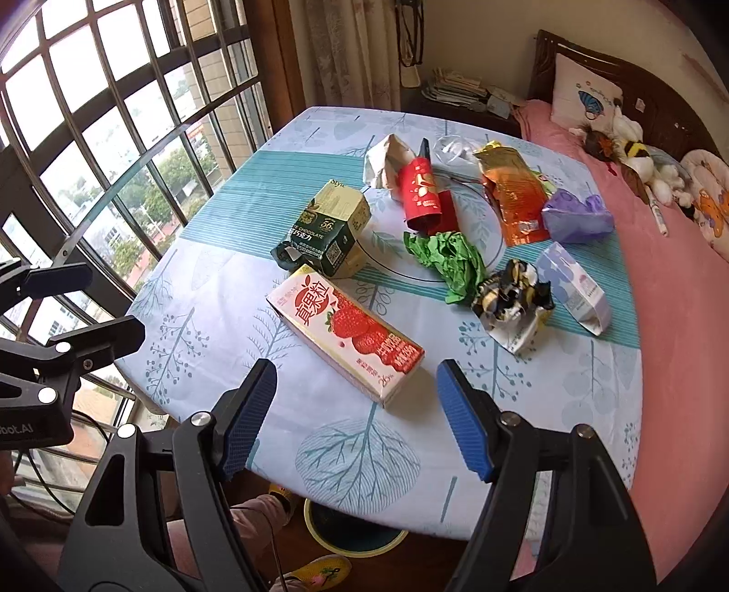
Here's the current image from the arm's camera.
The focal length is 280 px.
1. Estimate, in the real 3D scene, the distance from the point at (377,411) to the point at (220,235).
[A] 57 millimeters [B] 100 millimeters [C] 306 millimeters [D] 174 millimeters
[C]
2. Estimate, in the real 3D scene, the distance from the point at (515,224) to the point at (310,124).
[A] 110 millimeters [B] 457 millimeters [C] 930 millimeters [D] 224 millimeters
[B]
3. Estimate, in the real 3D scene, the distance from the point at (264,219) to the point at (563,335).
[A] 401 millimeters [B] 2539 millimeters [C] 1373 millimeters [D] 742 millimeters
[A]
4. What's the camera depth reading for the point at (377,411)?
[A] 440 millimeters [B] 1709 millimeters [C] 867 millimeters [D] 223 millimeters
[D]
